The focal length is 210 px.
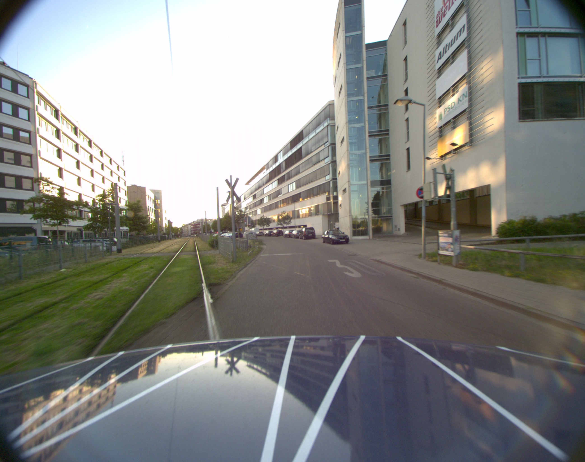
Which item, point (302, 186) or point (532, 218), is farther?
point (302, 186)

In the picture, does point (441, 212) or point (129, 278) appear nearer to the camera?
point (129, 278)

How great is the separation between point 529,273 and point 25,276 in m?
17.1

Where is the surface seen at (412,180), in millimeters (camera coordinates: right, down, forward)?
(12444, -5539, 21612)

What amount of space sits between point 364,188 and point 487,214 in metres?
13.9

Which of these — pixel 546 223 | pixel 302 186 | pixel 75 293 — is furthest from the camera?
pixel 302 186

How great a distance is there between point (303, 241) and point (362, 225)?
8.20m

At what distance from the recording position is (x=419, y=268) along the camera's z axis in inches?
309

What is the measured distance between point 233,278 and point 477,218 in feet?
97.4

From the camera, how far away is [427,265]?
8109mm

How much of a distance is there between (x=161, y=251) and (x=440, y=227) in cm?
3210

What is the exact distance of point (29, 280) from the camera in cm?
816

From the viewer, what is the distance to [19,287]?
7446mm

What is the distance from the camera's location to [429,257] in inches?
361

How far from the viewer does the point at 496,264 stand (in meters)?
7.29

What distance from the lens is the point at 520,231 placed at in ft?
34.4

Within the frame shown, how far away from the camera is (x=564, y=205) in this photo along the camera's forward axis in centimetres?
1206

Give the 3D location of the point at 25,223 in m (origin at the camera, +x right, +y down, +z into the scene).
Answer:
(-35.55, -1.31, 27.19)

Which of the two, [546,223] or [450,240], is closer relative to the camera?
[450,240]

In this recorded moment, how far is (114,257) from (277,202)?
4658 cm

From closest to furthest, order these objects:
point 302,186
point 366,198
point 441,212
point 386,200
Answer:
point 366,198, point 386,200, point 441,212, point 302,186

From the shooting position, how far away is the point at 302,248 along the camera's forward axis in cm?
1911

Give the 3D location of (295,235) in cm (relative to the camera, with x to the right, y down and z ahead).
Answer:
(37, 42, 3578)
